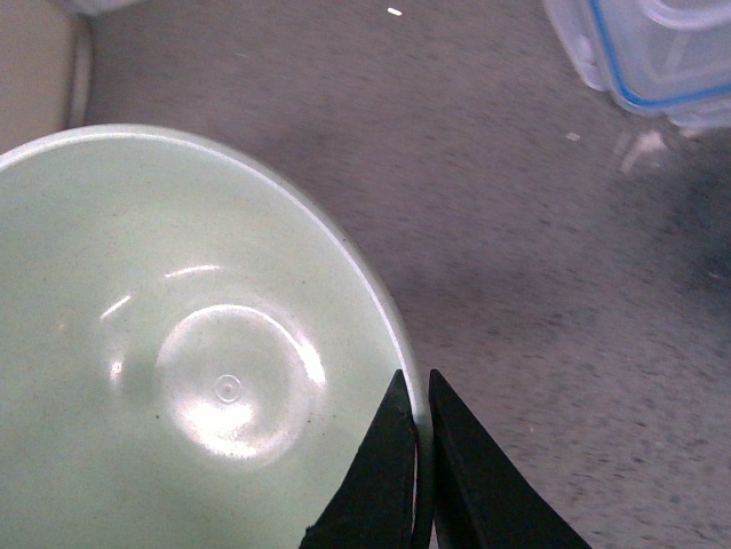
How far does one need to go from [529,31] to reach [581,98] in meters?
0.062

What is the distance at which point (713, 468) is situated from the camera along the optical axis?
20.4cm

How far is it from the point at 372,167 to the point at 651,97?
167 mm

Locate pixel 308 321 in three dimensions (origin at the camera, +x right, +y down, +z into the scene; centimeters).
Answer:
(-1.7, 1.4, 13.8)

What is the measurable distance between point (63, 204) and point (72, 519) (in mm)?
94

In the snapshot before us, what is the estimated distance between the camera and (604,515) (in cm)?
21.2

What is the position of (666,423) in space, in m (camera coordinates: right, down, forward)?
(0.144, 0.071, 0.214)

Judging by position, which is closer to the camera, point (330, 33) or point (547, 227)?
point (547, 227)

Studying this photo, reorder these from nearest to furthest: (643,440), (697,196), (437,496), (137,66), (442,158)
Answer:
(437,496), (643,440), (697,196), (442,158), (137,66)

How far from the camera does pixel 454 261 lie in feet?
0.878

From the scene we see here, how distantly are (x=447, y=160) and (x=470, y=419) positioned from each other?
23.0cm

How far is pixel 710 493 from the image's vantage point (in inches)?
7.96

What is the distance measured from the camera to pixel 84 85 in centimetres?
41.3

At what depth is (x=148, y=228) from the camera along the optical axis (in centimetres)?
13.2

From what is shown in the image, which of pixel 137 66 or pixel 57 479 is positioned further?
pixel 137 66

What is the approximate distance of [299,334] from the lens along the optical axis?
141 millimetres

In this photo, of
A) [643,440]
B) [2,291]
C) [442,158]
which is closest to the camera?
[2,291]

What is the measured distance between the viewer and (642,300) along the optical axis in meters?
0.232

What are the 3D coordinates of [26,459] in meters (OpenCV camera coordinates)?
(-0.101, 0.055, 0.135)

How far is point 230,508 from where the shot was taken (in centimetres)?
14.1

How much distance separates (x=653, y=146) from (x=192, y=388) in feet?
0.863

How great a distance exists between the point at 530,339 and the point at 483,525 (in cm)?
19.8
